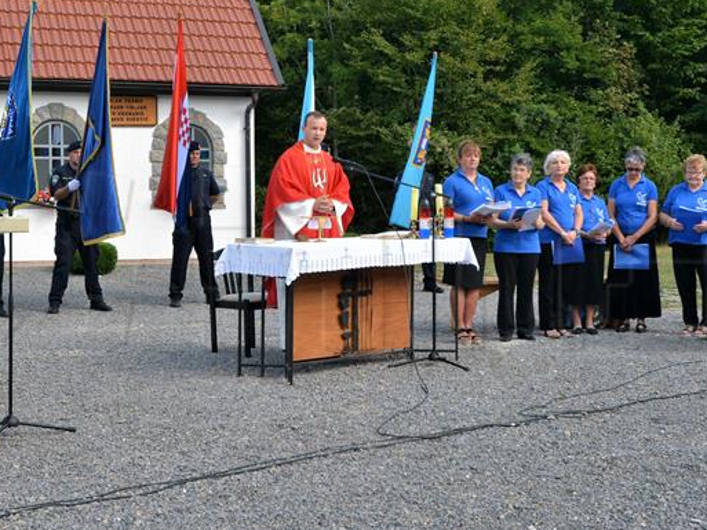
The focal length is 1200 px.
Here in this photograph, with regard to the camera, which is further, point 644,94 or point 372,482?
point 644,94

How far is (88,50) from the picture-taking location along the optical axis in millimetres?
22164

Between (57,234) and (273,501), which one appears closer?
(273,501)

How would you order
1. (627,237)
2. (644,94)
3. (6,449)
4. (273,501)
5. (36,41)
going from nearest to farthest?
(273,501), (6,449), (627,237), (36,41), (644,94)

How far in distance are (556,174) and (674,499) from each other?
22.4 feet

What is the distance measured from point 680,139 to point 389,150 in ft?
26.9

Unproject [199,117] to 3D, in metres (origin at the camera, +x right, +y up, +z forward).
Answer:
(-2.88, 2.75, 22.38)

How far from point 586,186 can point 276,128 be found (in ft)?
71.3

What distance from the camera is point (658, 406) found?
27.4 ft

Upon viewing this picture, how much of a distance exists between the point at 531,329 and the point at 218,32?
13.4 m

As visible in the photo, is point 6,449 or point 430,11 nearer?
point 6,449

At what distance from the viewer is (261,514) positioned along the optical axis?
18.1ft

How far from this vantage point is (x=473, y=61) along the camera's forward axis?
28.6 meters

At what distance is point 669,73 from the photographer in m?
34.7

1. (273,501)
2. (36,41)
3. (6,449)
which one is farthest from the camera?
(36,41)

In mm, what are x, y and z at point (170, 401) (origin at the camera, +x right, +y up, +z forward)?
(-1306, -972, 8554)

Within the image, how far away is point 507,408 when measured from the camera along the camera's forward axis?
8308 mm

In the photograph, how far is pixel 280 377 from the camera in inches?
380

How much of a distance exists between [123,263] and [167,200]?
785cm

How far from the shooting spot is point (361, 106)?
99.8ft

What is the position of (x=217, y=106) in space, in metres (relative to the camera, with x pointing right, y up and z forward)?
(-2.57, 2.98, 22.57)

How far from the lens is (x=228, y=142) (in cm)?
2263

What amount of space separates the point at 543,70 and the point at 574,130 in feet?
11.1
